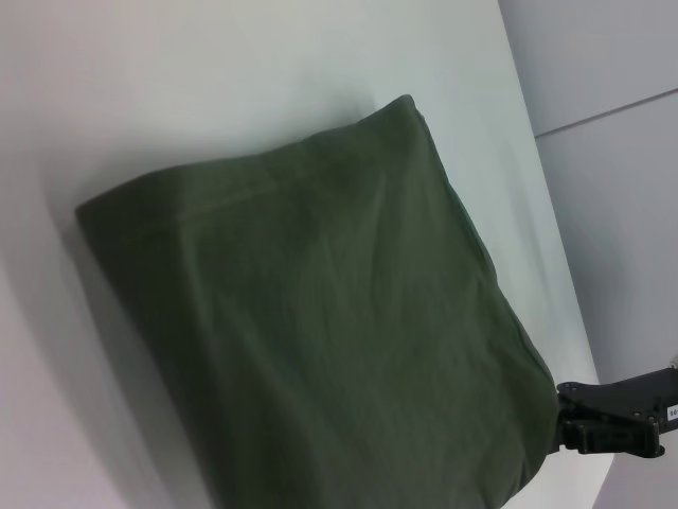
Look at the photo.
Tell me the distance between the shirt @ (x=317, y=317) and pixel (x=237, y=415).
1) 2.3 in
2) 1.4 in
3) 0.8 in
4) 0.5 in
1
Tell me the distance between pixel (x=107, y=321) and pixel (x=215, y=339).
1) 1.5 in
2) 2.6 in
1
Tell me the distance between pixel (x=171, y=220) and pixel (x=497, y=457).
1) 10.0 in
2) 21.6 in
1
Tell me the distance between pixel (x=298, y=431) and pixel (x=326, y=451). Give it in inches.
0.8 in.
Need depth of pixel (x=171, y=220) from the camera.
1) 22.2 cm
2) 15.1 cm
1
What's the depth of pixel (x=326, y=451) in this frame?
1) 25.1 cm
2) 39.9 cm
1
